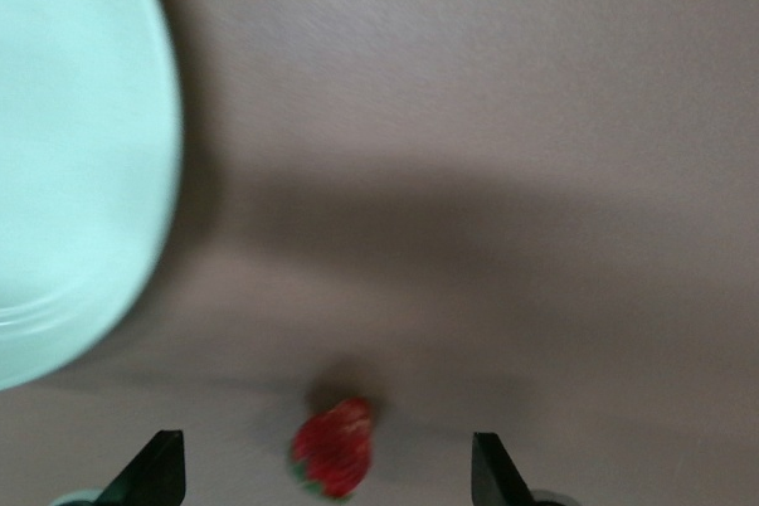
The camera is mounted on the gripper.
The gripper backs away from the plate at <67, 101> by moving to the right.
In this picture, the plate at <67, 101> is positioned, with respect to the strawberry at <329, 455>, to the left.
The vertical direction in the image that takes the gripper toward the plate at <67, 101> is up.
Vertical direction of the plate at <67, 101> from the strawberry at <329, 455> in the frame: up
